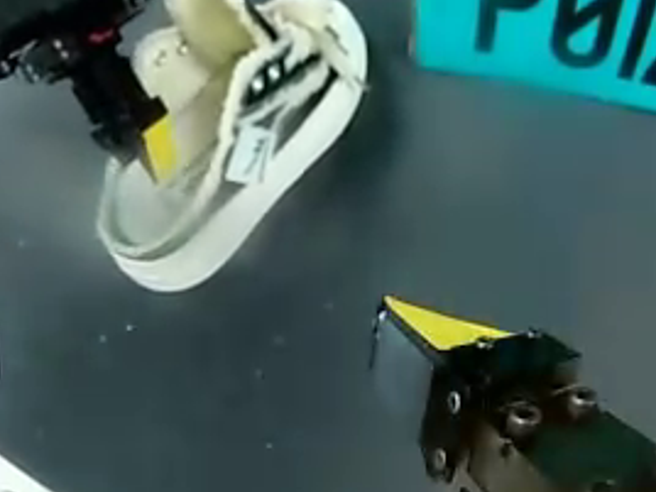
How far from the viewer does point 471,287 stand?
0.302 m

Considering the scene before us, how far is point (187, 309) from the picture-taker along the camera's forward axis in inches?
11.99

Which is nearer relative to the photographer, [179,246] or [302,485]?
[302,485]

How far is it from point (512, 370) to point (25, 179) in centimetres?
39.5

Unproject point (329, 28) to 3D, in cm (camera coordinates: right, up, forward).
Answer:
(0.5, 14.3, 32.5)

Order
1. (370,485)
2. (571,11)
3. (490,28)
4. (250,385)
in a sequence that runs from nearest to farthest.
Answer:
(370,485), (250,385), (571,11), (490,28)

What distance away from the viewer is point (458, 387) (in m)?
0.087

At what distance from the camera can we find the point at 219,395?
27.8cm

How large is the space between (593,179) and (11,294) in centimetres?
41.1

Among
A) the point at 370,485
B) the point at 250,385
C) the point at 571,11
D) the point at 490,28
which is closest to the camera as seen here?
the point at 370,485

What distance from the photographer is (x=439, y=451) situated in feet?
0.301

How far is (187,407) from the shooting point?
27.4 cm

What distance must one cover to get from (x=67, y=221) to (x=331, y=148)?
0.198 meters

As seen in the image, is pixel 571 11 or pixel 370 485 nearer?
pixel 370 485

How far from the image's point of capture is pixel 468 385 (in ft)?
0.282

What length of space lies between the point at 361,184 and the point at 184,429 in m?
0.188

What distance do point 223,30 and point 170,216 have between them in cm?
11.7

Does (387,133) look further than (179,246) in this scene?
Yes

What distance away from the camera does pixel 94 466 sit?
0.836 ft

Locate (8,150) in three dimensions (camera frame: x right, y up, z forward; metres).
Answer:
(-0.273, 0.075, 0.380)

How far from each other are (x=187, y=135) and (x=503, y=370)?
0.265 meters

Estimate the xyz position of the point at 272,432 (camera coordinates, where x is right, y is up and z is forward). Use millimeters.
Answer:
(-24, -101, 267)

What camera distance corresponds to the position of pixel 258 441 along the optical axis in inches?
10.40
